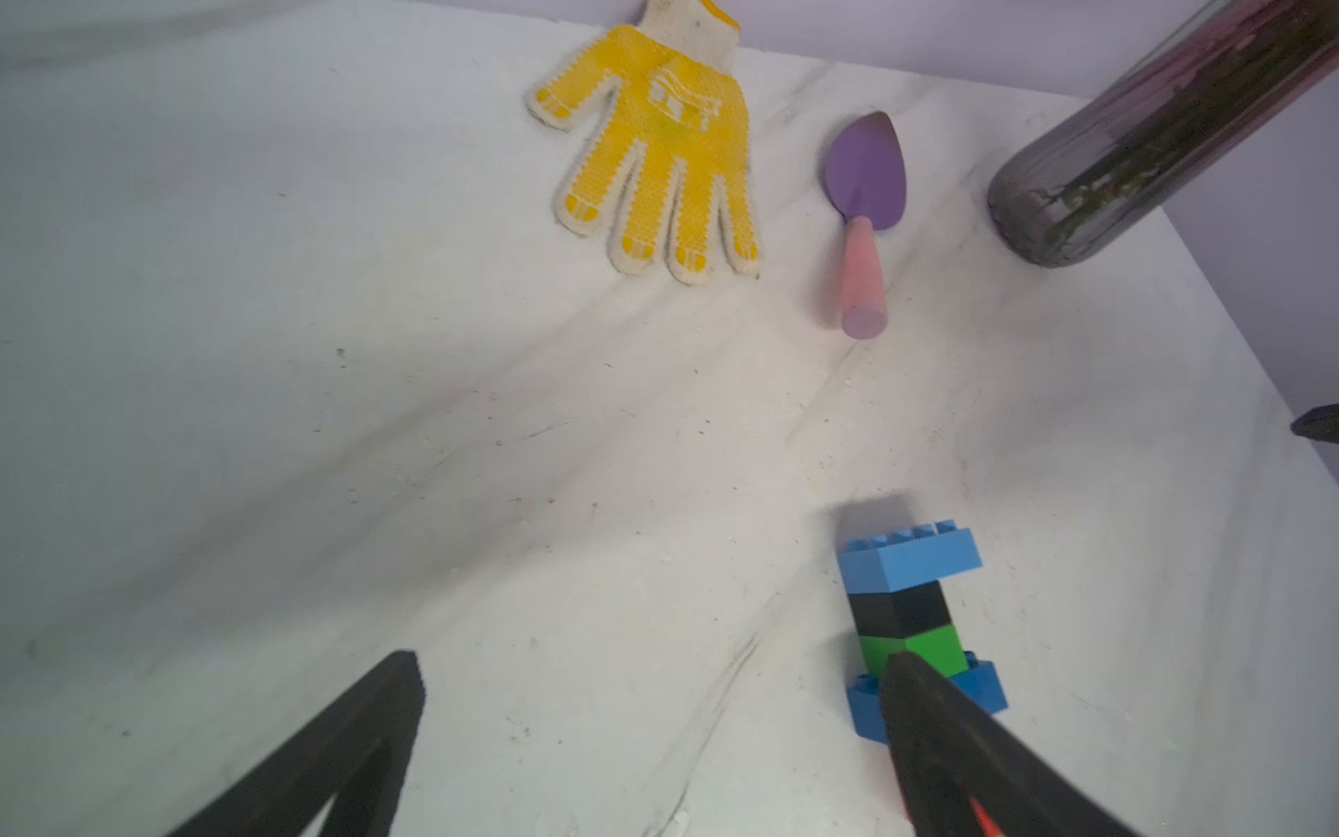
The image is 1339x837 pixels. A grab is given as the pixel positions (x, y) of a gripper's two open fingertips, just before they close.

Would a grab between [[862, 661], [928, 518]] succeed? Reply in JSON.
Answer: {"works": true}

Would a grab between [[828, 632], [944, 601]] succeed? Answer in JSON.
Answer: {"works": true}

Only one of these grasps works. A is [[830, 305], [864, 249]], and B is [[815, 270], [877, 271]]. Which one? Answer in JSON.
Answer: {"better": "B", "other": "too_narrow"}

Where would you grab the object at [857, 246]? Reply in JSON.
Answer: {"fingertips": [[807, 257], [886, 293]]}

